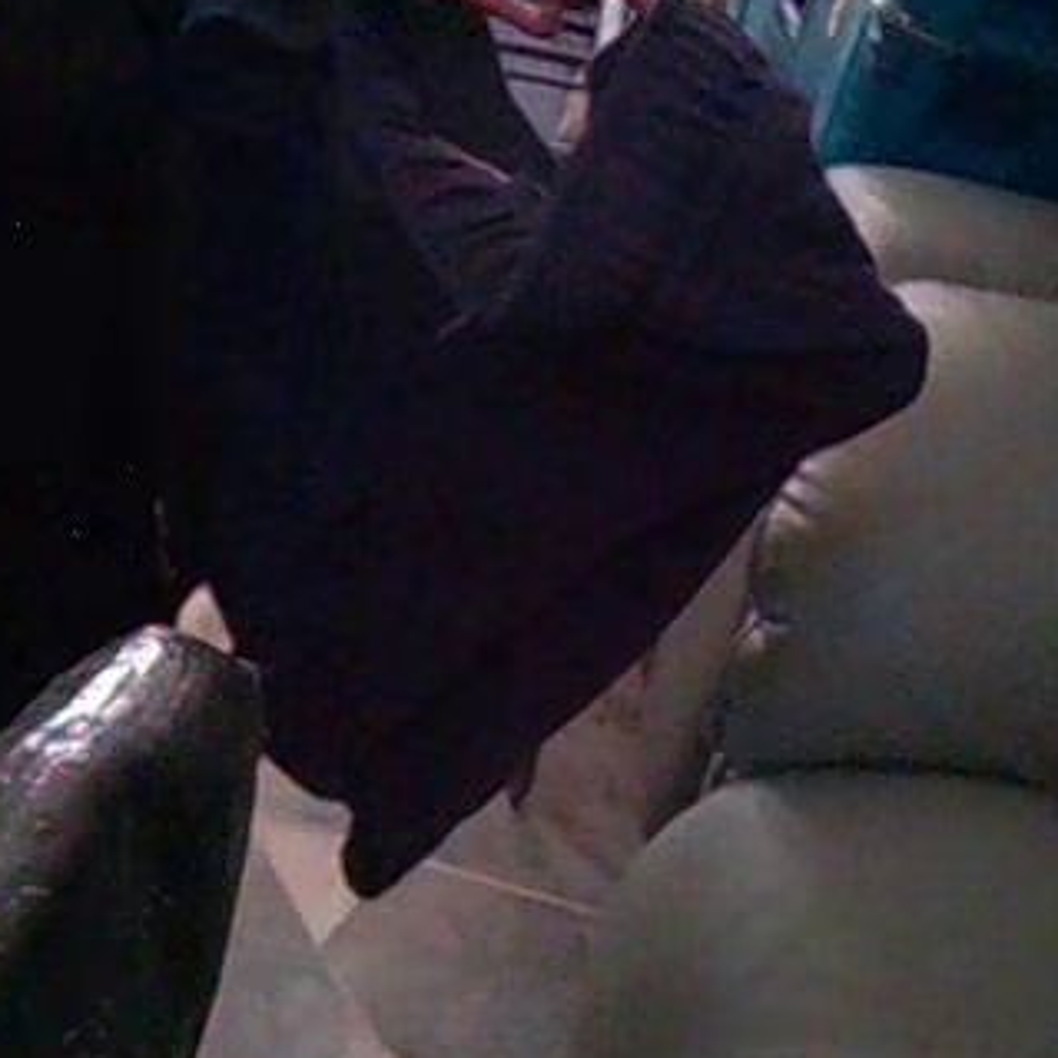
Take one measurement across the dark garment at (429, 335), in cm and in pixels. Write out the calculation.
Real size ≈ 23.8 cm
Endpoints: (183, 76), (683, 602)
Apparent size = sqrt((683 - 183)^2 + (602 - 76)^2) = 726 px
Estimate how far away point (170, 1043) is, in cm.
8.4
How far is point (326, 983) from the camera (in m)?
0.969
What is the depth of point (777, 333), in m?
0.338
